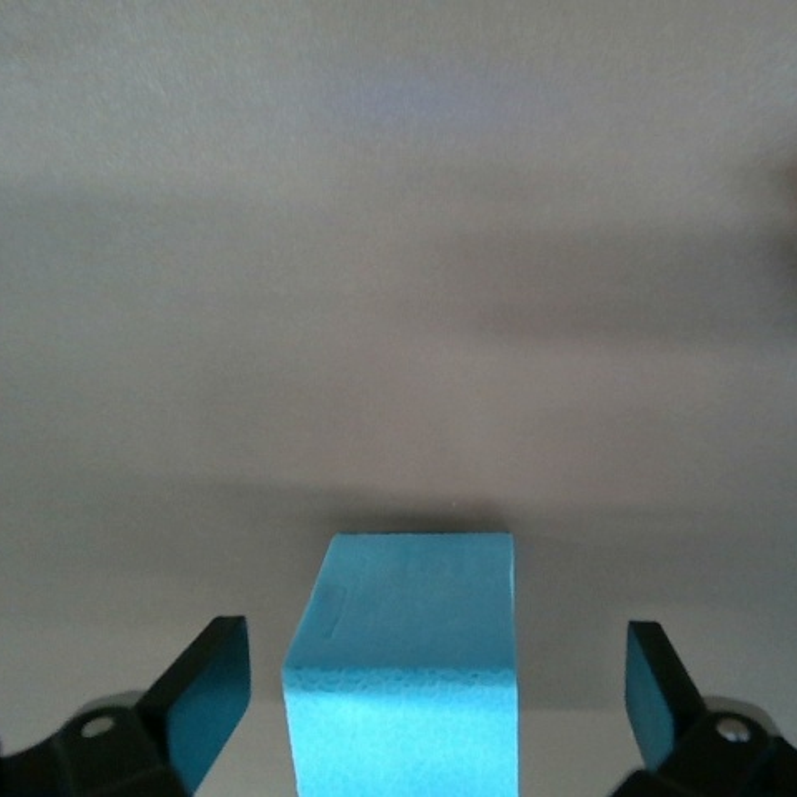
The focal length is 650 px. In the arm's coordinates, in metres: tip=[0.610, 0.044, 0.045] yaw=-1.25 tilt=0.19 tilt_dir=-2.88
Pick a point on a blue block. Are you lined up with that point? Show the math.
Blue block: pixel (407, 664)
Spot straight below the gripper: (443, 635)
Offset right in the image ~ -0.008 m
Offset up in the image ~ 0.001 m
Image right, in the arm's axes = (cos(yaw), sin(yaw)) = (cos(-1.25), sin(-1.25)) = (0.315, -0.949)
Image up, in the arm's axes = (-sin(yaw), cos(yaw)) = (0.949, 0.315)
Move = offset right * image right + offset up * image up = -0.008 * (0.315, -0.949) + 0.001 * (0.949, 0.315) = (-0.002, 0.008) m
Goal = tip + move = (0.610, 0.044) + (-0.002, 0.008) = (0.608, 0.052) m
Distance to move = sqrt((-0.002)**2 + 0.008**2) = 0.008 m
Lined up (within 0.02 m)? 0.008 < 0.02, so yes
